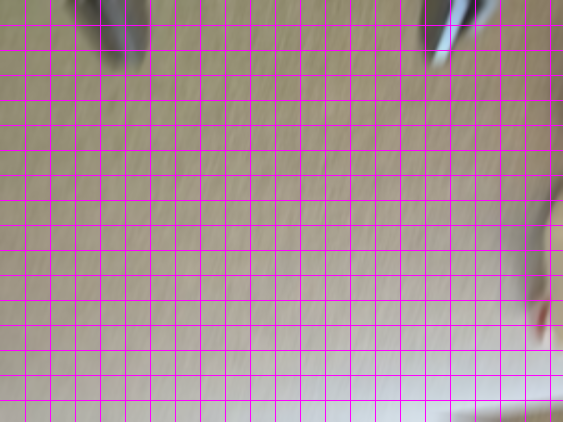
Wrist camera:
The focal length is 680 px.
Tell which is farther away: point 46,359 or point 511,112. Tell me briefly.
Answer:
Farther: point 46,359
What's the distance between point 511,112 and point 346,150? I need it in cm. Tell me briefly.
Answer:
That's roughly 4.7 centimeters.
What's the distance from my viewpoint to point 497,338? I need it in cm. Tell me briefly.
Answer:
I'd estimate 30.2 centimeters.
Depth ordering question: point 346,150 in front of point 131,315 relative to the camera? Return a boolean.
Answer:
True
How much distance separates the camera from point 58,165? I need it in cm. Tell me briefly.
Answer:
It's roughly 18.5 centimeters from the lens.
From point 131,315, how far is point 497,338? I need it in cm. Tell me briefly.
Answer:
That's roughly 15.7 centimeters.
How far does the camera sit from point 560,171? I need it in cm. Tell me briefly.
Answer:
The camera is 21.0 centimeters from point 560,171.
